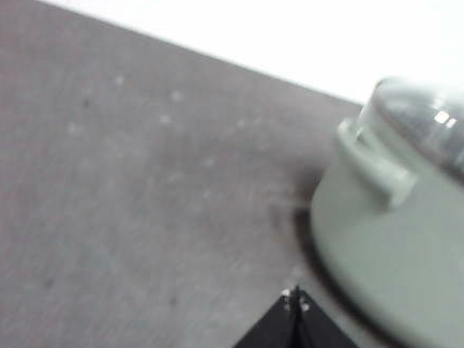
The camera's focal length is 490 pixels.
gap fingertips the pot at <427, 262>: 205mm
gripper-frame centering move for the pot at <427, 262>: 86mm right, 73mm down
